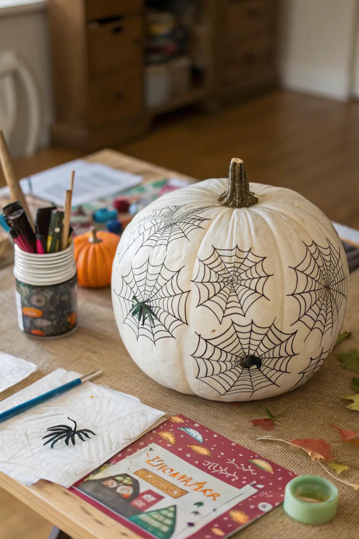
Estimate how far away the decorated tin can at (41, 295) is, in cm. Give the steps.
Edge pixels: (45, 253), (45, 337)
Real span ≈ 13.2 cm
Apparent span = 337 - 253 = 84 px
Focal length ≈ 640 px
Distance from the camera = focal length · real span / apparent span = 640 · 13.2 / 84 = 100.6 cm
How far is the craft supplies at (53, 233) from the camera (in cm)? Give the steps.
Edge pixels: (57, 208), (53, 253)
Real span ≈ 6.8 cm
Apparent span = √((57 - 53)² + (253 - 208)²) = 45 px
Distance from the camera = focal length · real span / apparent span = 640 · 6.8 / 45 = 96.7 cm
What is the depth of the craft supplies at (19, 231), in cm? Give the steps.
Edge pixels: (9, 204), (31, 253)
Real span ≈ 8.2 cm
Apparent span = √((31 - 9)² + (253 - 204)²) = 54 px
Distance from the camera = focal length · real span / apparent span = 640 · 8.2 / 54 = 97.2 cm
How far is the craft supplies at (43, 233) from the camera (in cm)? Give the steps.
Edge pixels: (45, 207), (38, 253)
Real span ≈ 7.2 cm
Apparent span = √((45 - 38)² + (253 - 207)²) = 47 px
Distance from the camera = focal length · real span / apparent span = 640 · 7.2 / 47 = 98.0 cm
